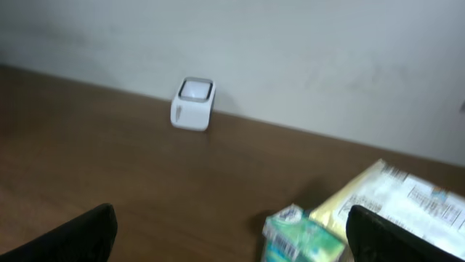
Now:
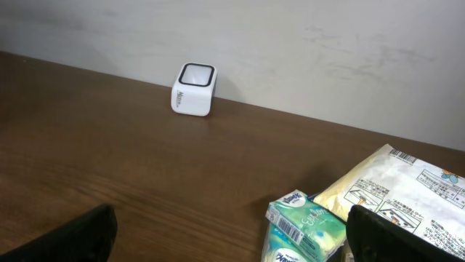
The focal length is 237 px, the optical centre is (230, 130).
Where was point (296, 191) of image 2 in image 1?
[292, 206]
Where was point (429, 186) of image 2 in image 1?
[419, 204]
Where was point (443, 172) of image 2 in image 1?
[432, 190]
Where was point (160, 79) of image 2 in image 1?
[160, 93]
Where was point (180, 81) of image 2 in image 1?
[180, 96]
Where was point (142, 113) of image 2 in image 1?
[142, 127]
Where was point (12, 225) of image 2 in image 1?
[12, 242]
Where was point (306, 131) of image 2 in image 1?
[303, 145]
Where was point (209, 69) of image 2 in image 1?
[208, 84]
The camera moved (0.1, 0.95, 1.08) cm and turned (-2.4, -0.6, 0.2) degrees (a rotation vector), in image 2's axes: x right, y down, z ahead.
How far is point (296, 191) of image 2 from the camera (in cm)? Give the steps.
Same point in image 1: (292, 206)
Lens distortion: small
With the camera's turn undone = (292, 206) rotated by (2.4, 0.6, -0.2) degrees = (294, 195)
Shift in y = 195 − 191 = 4 px, too small to triangulate
Estimated depth ≈ 28.8 cm
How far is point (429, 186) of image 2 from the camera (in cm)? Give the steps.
Same point in image 1: (419, 204)
Lens distortion: small
With the camera's turn undone = (419, 204) rotated by (2.4, 0.6, -0.2) degrees = (421, 193)
Shift in x = 421 − 429 = -8 px, too small to triangulate
Estimated depth ≈ 23.2 cm
